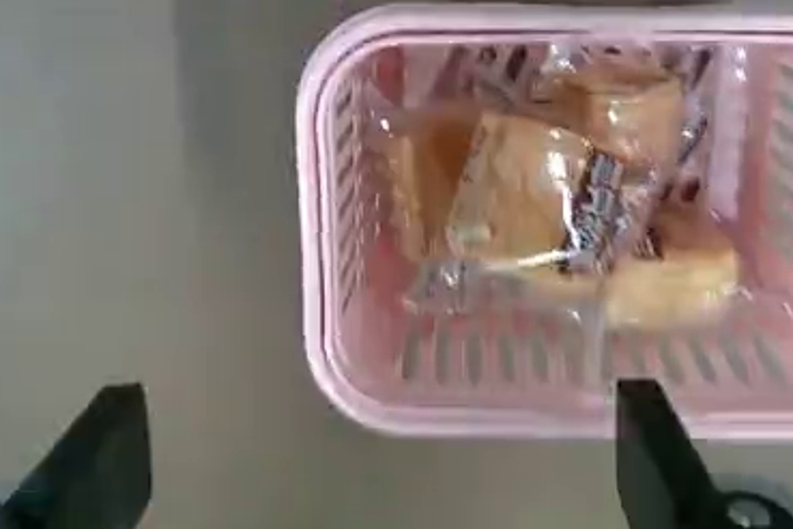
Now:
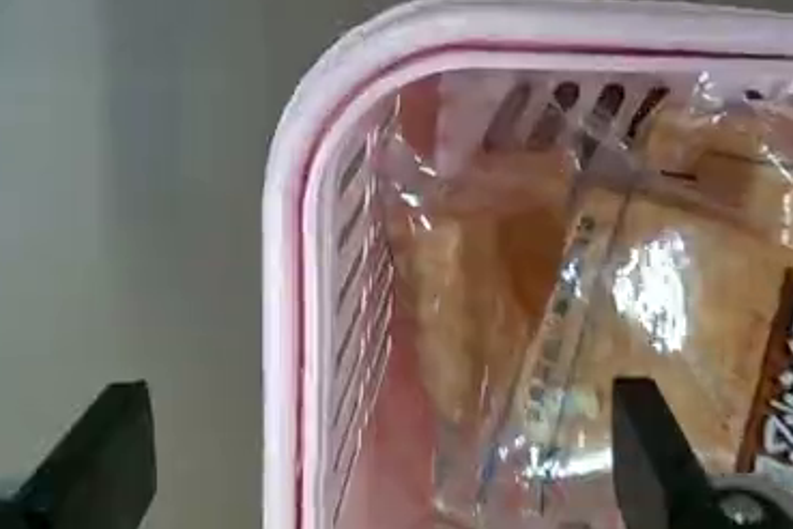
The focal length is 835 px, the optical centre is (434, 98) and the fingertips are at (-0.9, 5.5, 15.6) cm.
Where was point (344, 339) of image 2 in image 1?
[344, 202]
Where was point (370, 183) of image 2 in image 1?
[356, 114]
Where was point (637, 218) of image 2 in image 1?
[512, 128]
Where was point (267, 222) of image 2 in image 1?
[295, 131]
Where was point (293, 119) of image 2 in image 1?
[307, 74]
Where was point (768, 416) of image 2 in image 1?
[575, 227]
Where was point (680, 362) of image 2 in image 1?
[536, 206]
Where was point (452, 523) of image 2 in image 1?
[417, 317]
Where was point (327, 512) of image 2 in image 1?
[340, 299]
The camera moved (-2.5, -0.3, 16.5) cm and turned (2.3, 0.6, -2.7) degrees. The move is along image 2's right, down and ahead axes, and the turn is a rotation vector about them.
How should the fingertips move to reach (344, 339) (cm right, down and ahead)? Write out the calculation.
Match in image 1: (344, 202)
Lens distortion: small
Without the rotation = (344, 202) rotated by (-2.3, -0.6, 2.7) degrees = (329, 232)
Parallax in y = 232 - 339 = -107 px
Pixels from centre = 232 - 98 = 134 px
Depth = (focal length * move down - pixels from centre * move ahead) / parallax = (835 * (-0.3) - 134 * 16.5) / (-107) = (-250.5 - 2211) / (-107) = -2461.5 / (-107) = 23.0 cm
Right of the camera = (x - centre x) * depth / focal length = (344 - 434) * 23.0 / 835 = -2.5 cm
Down from the camera = (y - centre y) * depth / focal length = (339 - 98) * 23.0 / 835 = 6.6 cm
From the fingertips = (right, down, depth) - fingertips = (-2.5, 6.6, 23.0) - (-0.9, 5.5, 15.6) = (-1.6, 1.1, 7.4) cm
Would closing now pinch that exact spot? no
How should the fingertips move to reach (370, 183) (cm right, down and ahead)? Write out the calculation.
Match in image 1: (356, 114)
Lens distortion: small
Without the rotation = (356, 114) rotated by (-2.3, -0.6, 2.7) degrees = (346, 144)
Parallax in y = 144 - 183 = -39 px
Pixels from centre = 144 - 98 = 46 px
Depth = (focal length * move down - pixels from centre * move ahead) / parallax = (835 * (-0.3) - 46 * 16.5) / (-39) = (-250.5 - 759) / (-39) = -1009.5 / (-39) = 25.9 cm
Right of the camera = (x - centre x) * depth / focal length = (370 - 434) * 25.9 / 835 = -2.0 cm
Down from the camera = (y - centre y) * depth / focal length = (183 - 98) * 25.9 / 835 = 2.6 cm
From the fingertips = (right, down, depth) - fingertips = (-2.0, 2.6, 25.9) - (-0.9, 5.5, 15.6) = (-1.1, -2.9, 10.3) cm
Would closing now pinch that exact spot? no
